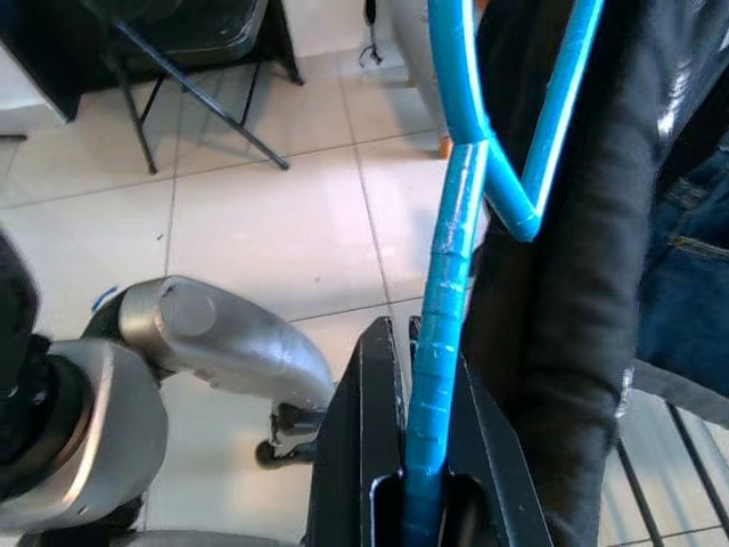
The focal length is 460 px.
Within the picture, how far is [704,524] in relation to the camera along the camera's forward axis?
0.79 metres

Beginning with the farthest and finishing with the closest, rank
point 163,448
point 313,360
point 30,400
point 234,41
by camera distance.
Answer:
point 234,41
point 313,360
point 163,448
point 30,400

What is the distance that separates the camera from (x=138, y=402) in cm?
34.2

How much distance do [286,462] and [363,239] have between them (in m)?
0.55

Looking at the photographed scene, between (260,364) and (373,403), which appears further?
(260,364)

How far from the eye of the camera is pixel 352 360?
0.09 meters

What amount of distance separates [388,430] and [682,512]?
3.301 feet

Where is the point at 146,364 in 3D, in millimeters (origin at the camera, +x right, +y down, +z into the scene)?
(-173, 78, 366)

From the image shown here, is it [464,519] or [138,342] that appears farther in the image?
[138,342]

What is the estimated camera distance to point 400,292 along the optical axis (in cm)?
108.3

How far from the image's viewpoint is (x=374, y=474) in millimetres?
64

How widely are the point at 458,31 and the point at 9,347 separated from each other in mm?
270

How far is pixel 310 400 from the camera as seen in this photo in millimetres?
601

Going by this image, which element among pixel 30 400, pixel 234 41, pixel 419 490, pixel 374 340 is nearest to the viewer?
pixel 419 490

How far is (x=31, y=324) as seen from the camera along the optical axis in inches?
9.85

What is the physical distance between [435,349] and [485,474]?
0.02 metres

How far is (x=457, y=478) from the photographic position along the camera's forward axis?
6.6 centimetres

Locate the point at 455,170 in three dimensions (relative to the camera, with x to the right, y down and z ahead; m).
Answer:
(0.015, -0.015, 0.072)

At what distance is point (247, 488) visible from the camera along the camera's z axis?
2.904ft

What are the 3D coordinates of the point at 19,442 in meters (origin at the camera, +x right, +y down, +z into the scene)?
(-0.193, 0.100, 0.258)

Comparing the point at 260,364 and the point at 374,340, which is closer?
the point at 374,340

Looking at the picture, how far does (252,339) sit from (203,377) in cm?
5.9

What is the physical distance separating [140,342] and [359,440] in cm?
37.4
